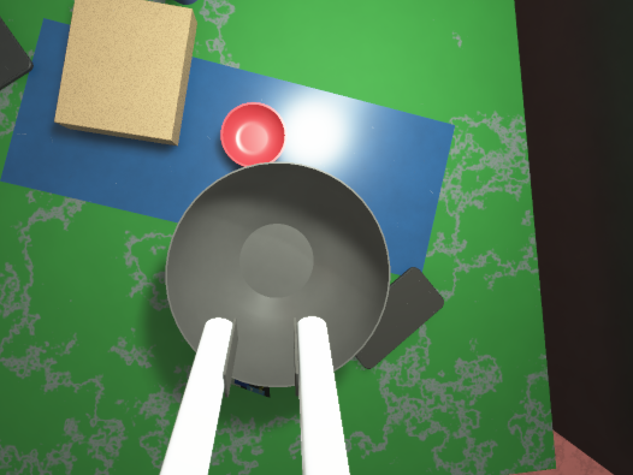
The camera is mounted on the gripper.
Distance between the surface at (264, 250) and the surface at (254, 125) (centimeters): 18.7 cm
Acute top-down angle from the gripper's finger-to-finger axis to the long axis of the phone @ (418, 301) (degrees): 38 degrees
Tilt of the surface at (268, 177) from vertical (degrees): 22 degrees
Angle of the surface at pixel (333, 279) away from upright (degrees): 49 degrees
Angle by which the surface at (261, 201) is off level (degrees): 43 degrees
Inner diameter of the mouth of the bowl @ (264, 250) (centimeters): 25.2 cm
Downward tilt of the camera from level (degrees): 81 degrees
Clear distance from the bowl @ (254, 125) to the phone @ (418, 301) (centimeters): 25.4 cm
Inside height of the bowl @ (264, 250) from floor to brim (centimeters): 11.7 cm
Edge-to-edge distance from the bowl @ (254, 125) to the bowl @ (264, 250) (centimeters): 4.1 cm
